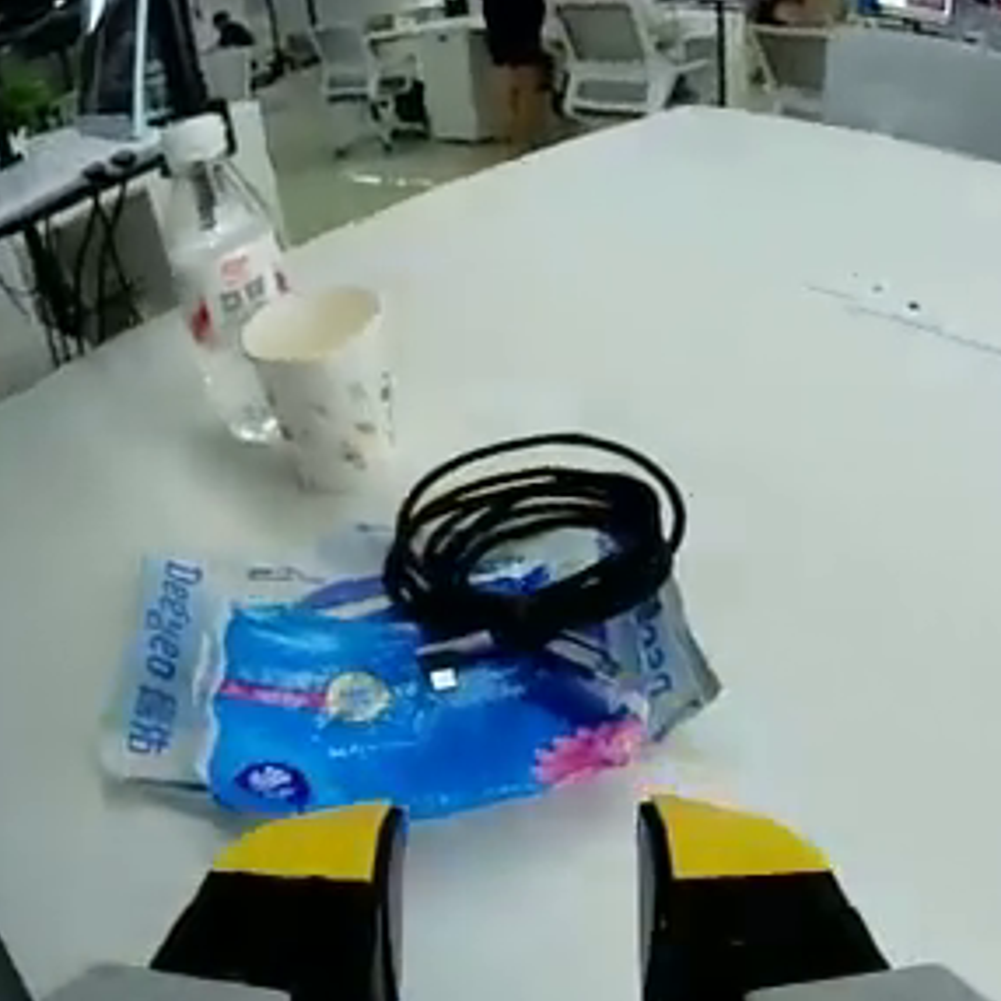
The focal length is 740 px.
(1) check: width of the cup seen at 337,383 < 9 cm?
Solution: Yes.
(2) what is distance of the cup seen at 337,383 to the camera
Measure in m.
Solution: 0.307 m.
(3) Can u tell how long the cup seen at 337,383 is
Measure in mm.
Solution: 100 mm.
